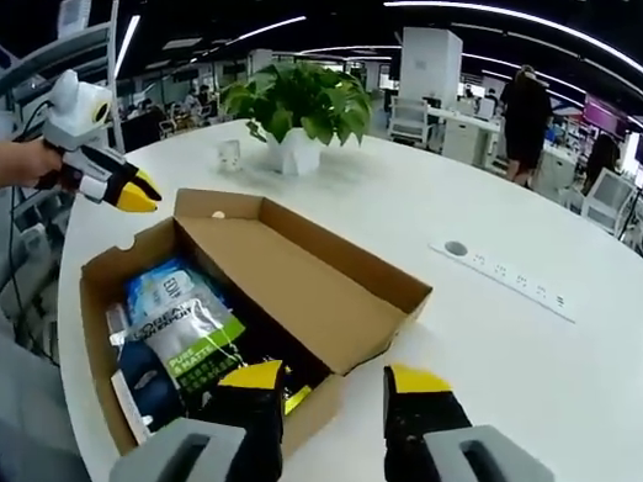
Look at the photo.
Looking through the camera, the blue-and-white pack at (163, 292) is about 267 mm away.
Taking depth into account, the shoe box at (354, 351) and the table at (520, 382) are 214 mm apart.
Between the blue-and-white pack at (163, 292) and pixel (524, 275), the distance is 538 mm.
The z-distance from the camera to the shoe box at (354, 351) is 174 mm.
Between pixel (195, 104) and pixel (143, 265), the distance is 6084 mm.
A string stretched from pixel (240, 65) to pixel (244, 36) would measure 1027 mm.
